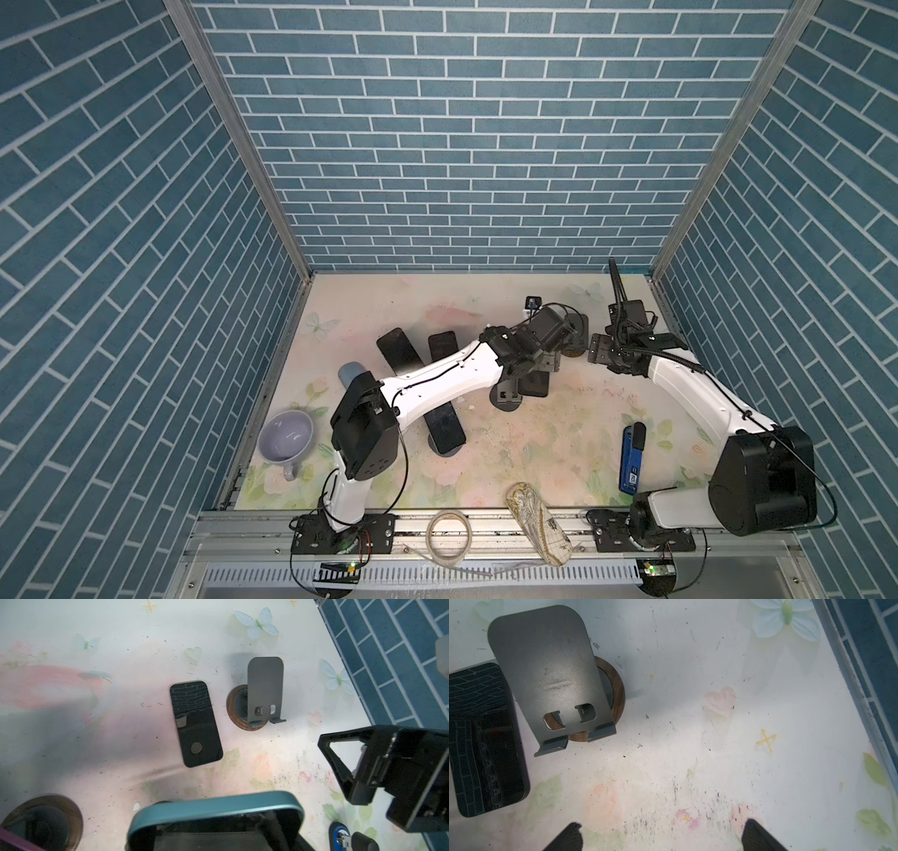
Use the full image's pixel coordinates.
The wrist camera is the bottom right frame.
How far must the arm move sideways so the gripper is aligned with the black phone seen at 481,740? left: 0.192 m
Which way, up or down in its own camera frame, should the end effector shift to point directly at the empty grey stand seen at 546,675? up
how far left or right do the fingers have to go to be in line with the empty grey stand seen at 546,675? left: 0.088 m
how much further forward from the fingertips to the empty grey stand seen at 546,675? 0.092 m
